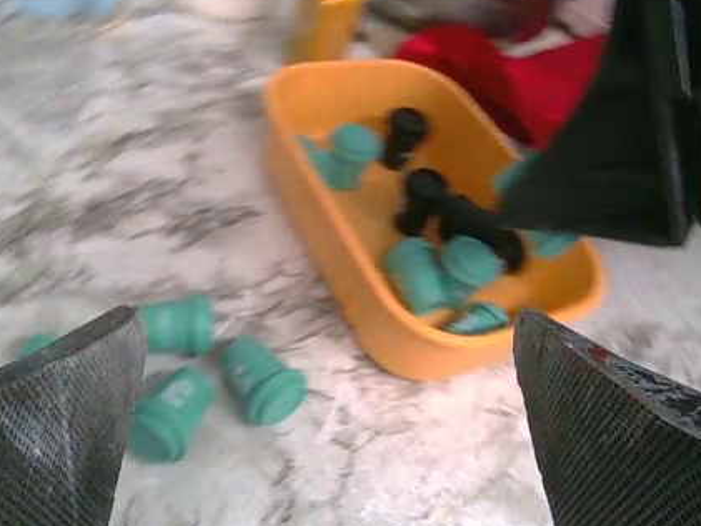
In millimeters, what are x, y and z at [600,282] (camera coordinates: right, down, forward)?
(151, 11, 398)

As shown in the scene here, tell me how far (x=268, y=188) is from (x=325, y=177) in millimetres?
43

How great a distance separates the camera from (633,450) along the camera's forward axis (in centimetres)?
9.3

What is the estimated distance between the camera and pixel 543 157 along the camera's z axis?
260mm

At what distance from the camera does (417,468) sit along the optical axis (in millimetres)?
358

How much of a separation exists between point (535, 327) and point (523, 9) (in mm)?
539

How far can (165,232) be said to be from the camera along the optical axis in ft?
1.357

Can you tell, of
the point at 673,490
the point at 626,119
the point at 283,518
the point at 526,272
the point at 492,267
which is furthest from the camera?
the point at 526,272

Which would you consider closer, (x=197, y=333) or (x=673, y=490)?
(x=673, y=490)

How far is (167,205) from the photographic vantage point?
1.402 feet

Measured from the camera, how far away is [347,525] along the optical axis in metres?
0.328

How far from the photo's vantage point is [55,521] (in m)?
0.103

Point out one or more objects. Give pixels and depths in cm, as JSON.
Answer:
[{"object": "basket", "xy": [303, 167], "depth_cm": 38.9}, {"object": "loose capsules", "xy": [203, 375], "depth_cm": 33.3}]

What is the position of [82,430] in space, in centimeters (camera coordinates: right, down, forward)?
(-4.7, 2.9, 11.3)

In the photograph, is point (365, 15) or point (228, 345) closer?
point (228, 345)

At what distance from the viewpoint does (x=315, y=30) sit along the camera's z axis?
51.5 cm

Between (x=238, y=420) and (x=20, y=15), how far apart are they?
0.376 m

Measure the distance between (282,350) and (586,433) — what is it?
0.284 m
